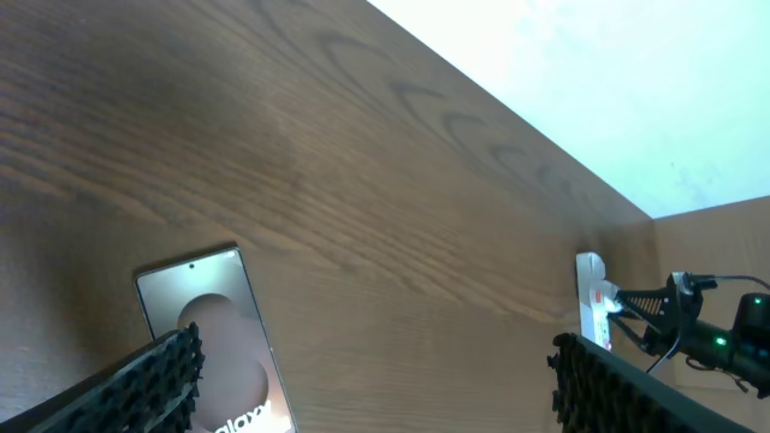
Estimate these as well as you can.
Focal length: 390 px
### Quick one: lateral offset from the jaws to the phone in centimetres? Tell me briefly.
Around 15.2 centimetres left.

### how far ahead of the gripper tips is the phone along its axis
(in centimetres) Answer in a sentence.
That'd be 17.8 centimetres.

